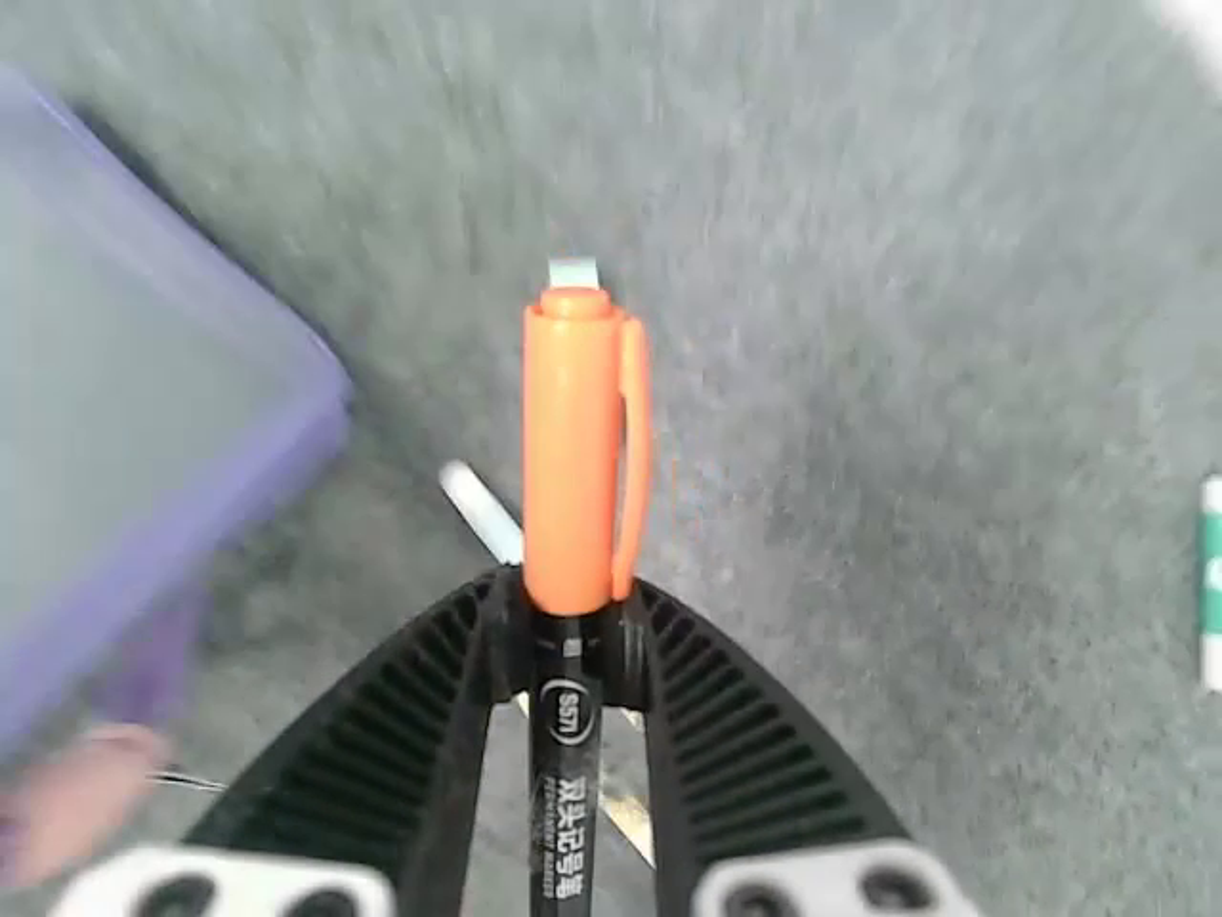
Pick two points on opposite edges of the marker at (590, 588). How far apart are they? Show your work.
Physical span ≈ 1.5 cm
Endpoints: (526, 588), (629, 588)
Apparent span = 629 - 526 = 103 px
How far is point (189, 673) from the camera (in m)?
0.27
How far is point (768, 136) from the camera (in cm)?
31.3
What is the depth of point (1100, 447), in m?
0.34
